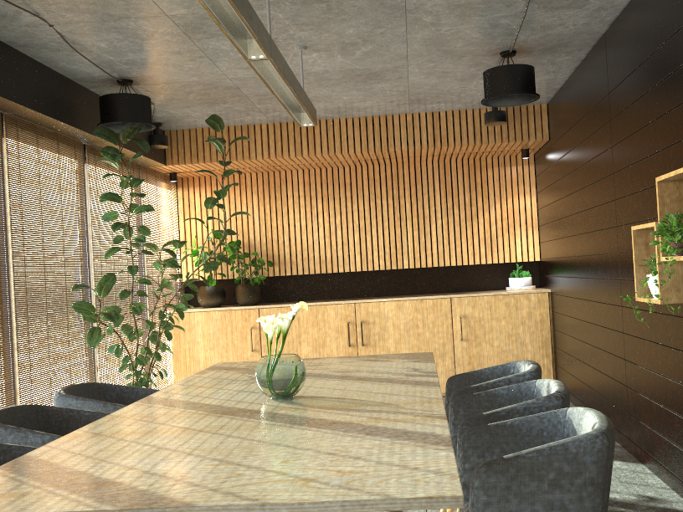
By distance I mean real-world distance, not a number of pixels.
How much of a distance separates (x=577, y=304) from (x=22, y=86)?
5.58m

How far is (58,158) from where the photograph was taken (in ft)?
22.8

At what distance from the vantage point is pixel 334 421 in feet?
11.5

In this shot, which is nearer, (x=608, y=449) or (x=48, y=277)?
(x=608, y=449)

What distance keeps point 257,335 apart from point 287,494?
7.26m

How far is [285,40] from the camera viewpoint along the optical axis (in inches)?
233

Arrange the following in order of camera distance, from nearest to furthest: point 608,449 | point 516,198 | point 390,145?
point 608,449 < point 390,145 < point 516,198

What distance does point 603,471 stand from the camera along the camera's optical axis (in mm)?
2939

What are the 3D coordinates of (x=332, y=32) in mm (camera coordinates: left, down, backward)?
(67, -1735, -5780)

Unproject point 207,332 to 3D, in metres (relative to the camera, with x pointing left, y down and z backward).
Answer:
(1.72, 0.99, -9.63)

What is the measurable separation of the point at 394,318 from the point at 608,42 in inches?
177

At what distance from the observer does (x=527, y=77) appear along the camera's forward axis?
6352 mm

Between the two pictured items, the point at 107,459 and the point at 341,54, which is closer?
the point at 107,459

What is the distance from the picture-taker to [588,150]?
6844 mm

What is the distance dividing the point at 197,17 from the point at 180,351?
5322 mm

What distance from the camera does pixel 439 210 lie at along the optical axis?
9957mm

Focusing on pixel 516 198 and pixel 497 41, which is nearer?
pixel 497 41

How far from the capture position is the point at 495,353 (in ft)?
30.4

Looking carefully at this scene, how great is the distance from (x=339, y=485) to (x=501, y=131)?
23.1ft

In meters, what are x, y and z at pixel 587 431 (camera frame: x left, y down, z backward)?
(-1.09, 0.77, -3.22)

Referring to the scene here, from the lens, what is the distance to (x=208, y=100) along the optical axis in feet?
25.6

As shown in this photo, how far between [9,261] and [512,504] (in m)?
4.67

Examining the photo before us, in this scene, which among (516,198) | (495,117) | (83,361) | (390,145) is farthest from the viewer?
(516,198)
